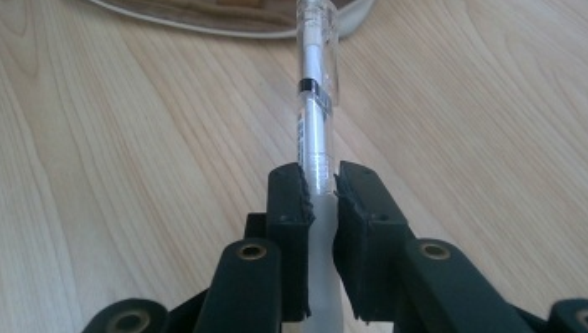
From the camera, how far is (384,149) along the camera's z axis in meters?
0.172

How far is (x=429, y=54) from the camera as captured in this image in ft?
0.647

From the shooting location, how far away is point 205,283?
14.7 cm

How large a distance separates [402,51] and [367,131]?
0.056 metres

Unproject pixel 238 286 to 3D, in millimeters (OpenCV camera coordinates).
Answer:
(-9, 20, 60)

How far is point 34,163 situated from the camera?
0.582 feet

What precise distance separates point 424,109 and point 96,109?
170mm

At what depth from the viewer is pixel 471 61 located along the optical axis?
194 mm

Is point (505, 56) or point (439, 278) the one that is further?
point (505, 56)

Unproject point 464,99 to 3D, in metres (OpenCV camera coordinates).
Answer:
(0.085, -0.033, 0.183)

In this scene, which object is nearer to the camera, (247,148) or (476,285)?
(476,285)

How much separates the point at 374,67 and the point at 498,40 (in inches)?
2.76

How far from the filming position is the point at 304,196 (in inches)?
3.24

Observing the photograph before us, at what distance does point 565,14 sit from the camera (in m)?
0.206

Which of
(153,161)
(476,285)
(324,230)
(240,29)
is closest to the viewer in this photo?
(476,285)

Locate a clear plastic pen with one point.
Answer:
(314, 97)

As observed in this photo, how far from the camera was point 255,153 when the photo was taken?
0.174 metres

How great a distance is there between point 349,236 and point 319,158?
0.073 ft
